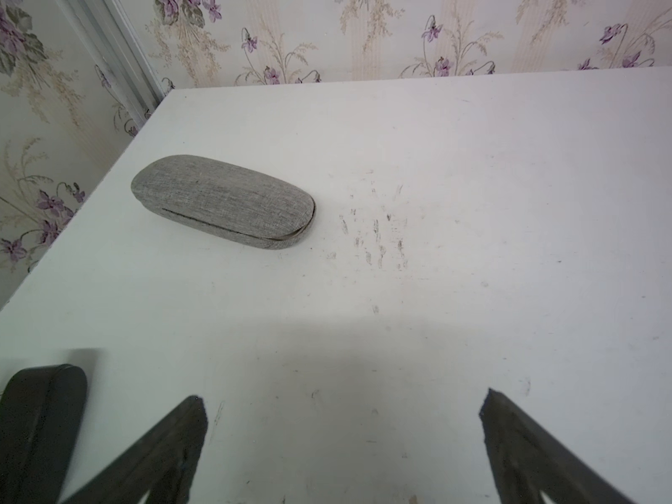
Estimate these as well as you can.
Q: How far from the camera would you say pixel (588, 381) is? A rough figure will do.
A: 15 centimetres
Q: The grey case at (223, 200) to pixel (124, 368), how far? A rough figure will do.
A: 12 centimetres
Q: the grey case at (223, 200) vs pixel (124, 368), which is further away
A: the grey case at (223, 200)
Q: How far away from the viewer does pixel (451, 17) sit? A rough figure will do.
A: 33 centimetres
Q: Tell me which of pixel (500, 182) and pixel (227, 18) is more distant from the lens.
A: pixel (227, 18)
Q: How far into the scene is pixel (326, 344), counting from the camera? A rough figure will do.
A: 18 centimetres
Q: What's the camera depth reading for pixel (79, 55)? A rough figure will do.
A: 35 centimetres
